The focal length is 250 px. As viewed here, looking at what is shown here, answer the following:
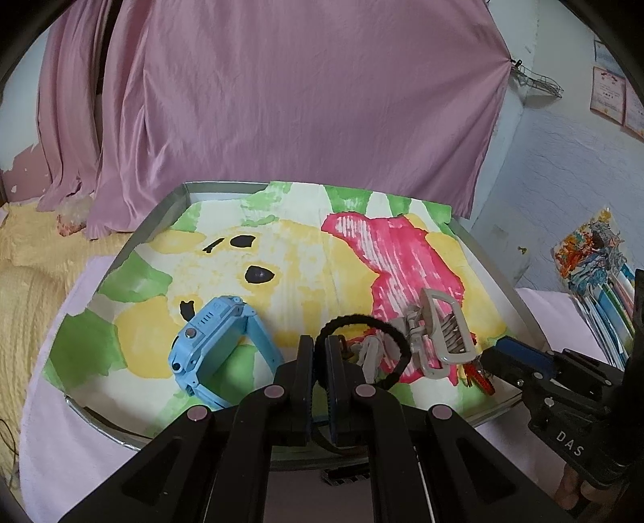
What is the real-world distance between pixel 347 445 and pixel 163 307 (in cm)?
14.7

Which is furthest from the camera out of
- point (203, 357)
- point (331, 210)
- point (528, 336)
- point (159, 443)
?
point (331, 210)

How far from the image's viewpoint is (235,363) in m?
0.135

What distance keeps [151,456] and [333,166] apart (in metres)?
0.904

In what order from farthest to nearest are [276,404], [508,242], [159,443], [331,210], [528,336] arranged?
1. [508,242]
2. [331,210]
3. [528,336]
4. [276,404]
5. [159,443]

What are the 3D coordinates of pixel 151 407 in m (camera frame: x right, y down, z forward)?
(-0.091, 0.069, 0.099)

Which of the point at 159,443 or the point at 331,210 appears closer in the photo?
the point at 159,443

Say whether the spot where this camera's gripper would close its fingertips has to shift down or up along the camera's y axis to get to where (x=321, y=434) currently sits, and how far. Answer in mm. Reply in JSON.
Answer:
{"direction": "down", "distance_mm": 38}

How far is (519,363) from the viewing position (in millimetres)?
115

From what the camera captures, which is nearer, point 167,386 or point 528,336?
point 167,386

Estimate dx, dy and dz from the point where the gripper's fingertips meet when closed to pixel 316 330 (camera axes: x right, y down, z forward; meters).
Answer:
(-0.001, -0.001, 0.035)

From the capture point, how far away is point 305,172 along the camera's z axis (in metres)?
0.811

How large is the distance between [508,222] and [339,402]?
135.4 cm

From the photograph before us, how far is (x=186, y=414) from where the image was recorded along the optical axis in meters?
0.062

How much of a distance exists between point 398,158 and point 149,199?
0.842 metres

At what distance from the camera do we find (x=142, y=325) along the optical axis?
130 mm

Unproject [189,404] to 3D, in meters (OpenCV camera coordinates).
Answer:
(-0.070, 0.067, 0.109)

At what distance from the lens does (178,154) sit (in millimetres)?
608

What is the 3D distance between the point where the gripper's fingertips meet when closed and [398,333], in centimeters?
5.6

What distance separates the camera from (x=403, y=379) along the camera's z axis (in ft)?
0.485

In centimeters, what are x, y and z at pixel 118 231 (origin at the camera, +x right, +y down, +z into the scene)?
(-55.9, -13.6, 51.5)

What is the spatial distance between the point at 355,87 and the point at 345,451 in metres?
0.922

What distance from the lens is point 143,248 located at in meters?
0.165

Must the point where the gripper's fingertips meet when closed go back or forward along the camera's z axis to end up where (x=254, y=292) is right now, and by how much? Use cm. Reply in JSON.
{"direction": "forward", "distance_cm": 4.9}

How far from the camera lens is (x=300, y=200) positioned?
0.850ft

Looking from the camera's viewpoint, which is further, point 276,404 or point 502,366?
point 502,366
